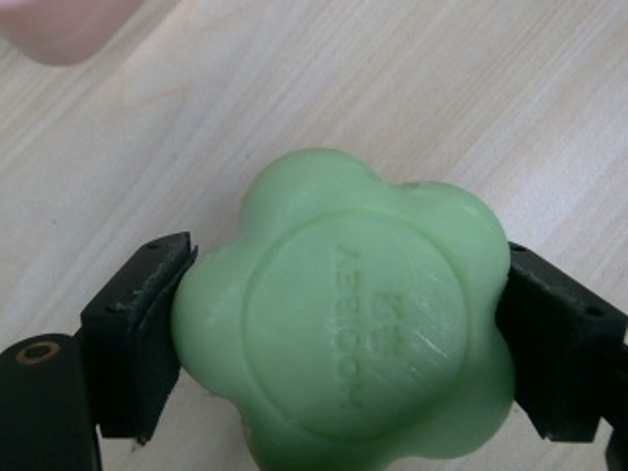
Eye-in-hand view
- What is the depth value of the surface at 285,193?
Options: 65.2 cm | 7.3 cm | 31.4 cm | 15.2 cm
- 7.3 cm
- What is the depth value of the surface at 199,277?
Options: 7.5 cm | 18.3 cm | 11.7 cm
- 7.5 cm
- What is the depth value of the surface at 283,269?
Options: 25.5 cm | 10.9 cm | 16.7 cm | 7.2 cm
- 7.2 cm
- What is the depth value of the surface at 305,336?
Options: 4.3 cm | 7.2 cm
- 7.2 cm
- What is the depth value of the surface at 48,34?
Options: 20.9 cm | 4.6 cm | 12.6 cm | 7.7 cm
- 12.6 cm
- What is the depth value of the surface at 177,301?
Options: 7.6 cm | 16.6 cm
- 7.6 cm
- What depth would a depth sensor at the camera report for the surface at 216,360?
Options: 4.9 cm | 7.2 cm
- 7.2 cm
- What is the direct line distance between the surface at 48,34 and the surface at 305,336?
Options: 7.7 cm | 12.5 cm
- 12.5 cm
